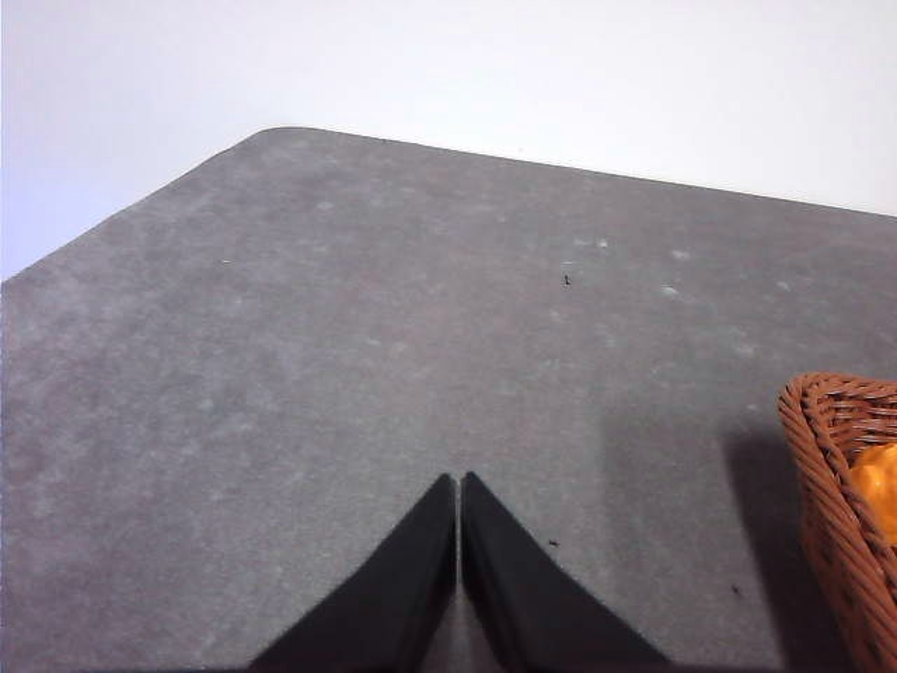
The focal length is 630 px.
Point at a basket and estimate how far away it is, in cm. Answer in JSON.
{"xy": [841, 505], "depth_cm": 21.7}
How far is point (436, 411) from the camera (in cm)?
33.9
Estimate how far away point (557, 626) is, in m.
0.075
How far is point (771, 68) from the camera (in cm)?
64.9
